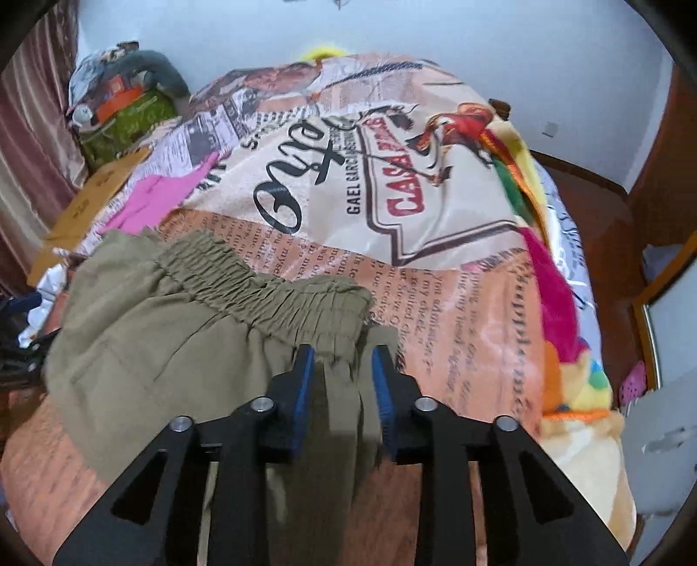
- What's the z-distance of the spot at (x=457, y=360) from the camera? In cm, please. Answer in JSON.
- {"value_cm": 18.3}
- What's the camera depth reading for the spot at (x=132, y=168)? In cm, please. Answer in JSON.
- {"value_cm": 54.7}
- Distance from camera: which is greater, the spot at (x=233, y=171) or the spot at (x=436, y=83)? Answer in JSON.
- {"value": "spot at (x=436, y=83)"}
